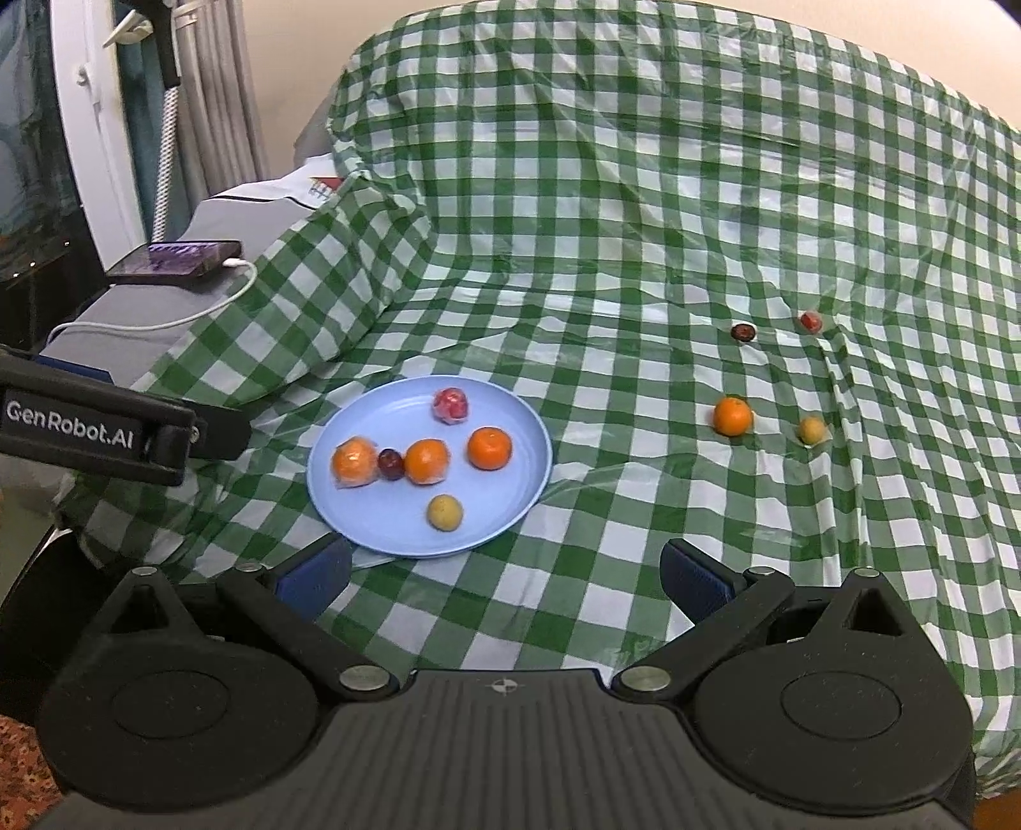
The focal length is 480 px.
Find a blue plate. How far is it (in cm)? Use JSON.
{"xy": [382, 530], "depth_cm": 35.2}
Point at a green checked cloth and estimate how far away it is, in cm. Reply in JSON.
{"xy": [638, 223], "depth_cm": 60.2}
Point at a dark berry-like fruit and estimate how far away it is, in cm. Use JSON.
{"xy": [743, 331], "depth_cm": 52.2}
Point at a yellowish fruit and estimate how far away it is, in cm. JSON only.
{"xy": [812, 430], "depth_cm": 40.1}
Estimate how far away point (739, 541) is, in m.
0.335
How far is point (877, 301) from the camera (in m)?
0.528
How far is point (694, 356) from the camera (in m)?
0.507
